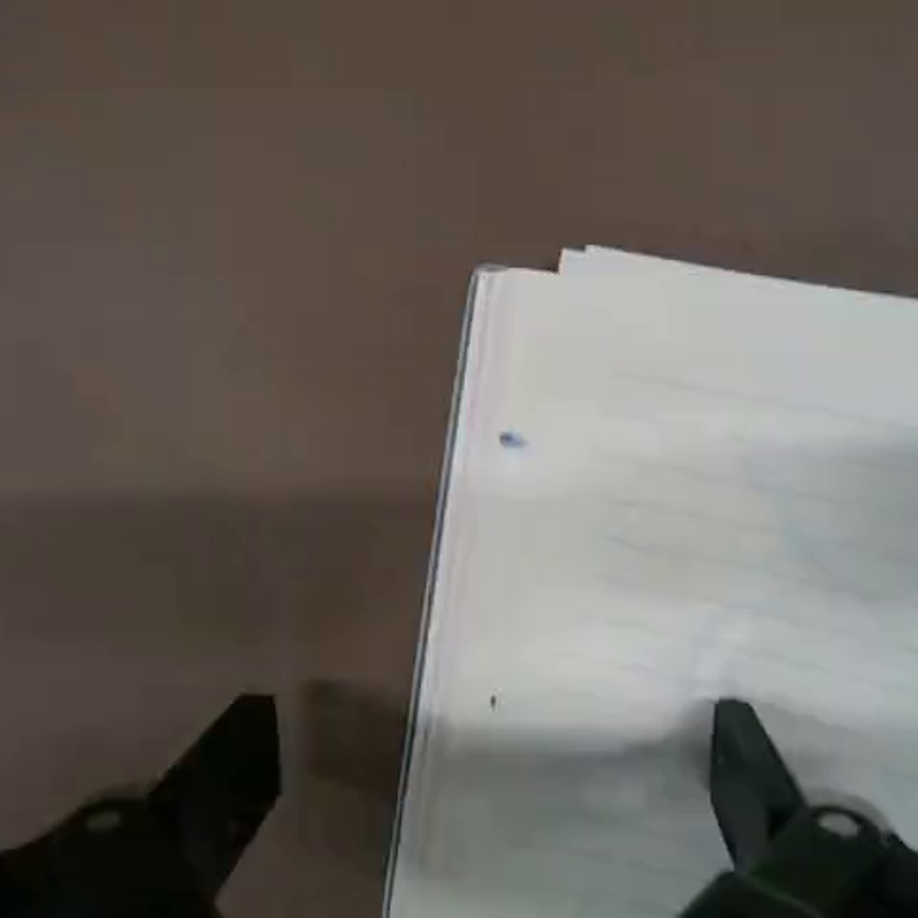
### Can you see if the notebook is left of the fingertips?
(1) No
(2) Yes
1

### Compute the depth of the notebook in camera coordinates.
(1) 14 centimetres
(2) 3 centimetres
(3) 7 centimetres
1

